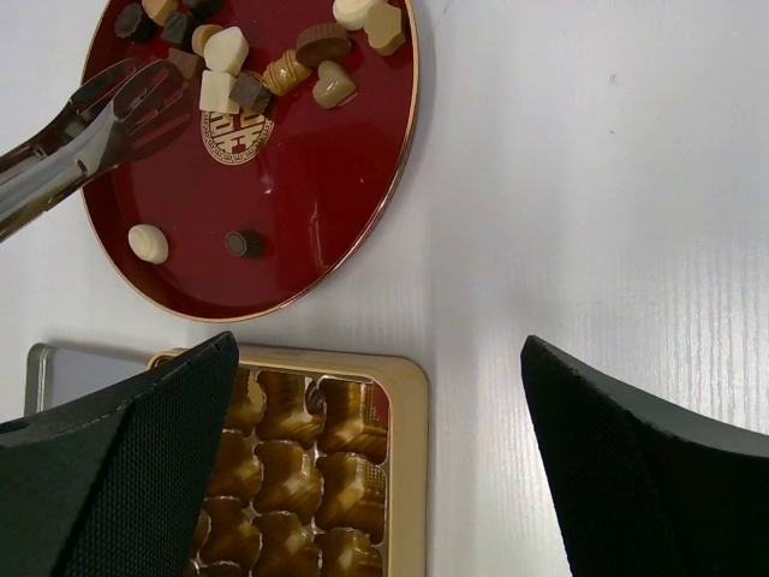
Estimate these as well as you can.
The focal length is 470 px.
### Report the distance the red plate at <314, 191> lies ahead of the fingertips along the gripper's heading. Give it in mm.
173 millimetres.

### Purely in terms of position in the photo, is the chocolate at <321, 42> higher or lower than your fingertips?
Higher.

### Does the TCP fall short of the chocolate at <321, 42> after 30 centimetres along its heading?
Nope.

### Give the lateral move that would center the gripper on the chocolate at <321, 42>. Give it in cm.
4.0 centimetres left.

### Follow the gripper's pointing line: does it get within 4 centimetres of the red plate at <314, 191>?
Nope.

